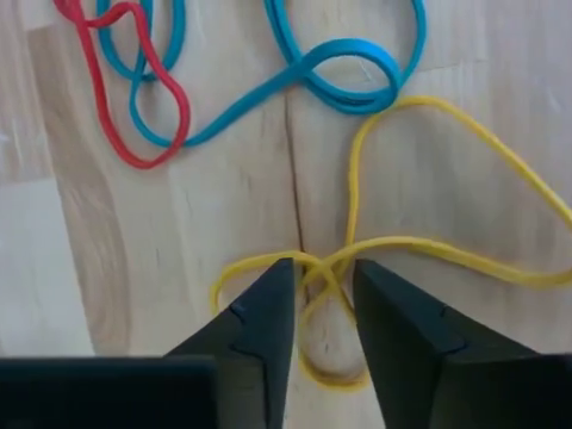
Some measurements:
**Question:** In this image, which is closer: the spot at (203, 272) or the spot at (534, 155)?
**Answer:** Closer: the spot at (534, 155)

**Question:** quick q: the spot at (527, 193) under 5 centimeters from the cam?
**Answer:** no

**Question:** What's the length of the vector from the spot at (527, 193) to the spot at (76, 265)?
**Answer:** Around 10.7 centimeters.

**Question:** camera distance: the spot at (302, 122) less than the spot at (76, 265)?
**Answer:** yes

